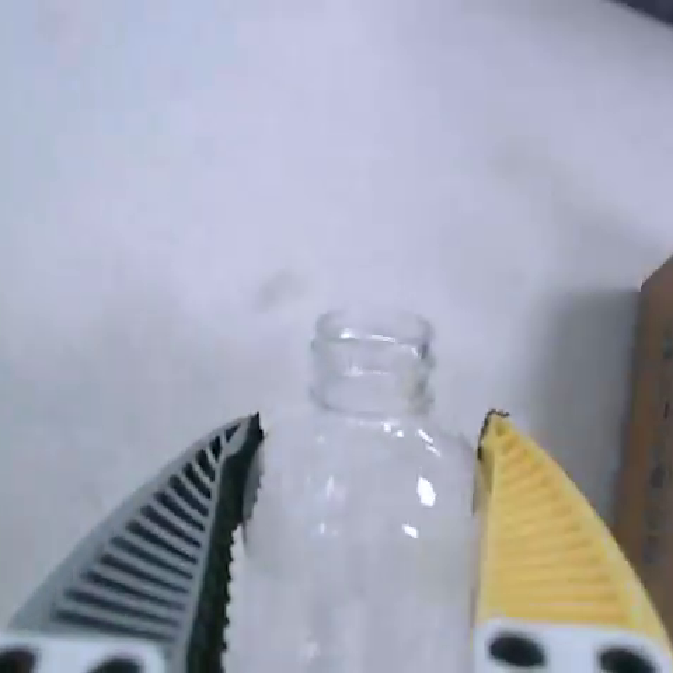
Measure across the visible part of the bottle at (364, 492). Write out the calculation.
Physical size: about 3.8 cm
Endpoints: (258, 491), (473, 494)
Size in pixels = sqrt((473 - 258)^2 + (494 - 491)^2) = 215 px
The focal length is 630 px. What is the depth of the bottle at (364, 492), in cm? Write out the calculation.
Depth = focal length * physical size / size in pixels = 630 * 3.8 / 215 = 11.1 cm
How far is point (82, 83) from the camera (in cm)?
27.0
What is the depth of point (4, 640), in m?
0.073
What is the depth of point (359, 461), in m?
0.111
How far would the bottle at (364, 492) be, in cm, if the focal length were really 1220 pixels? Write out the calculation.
Depth = focal length * physical size / size in pixels = 1220 * 3.8 / 215 = 21.6 cm
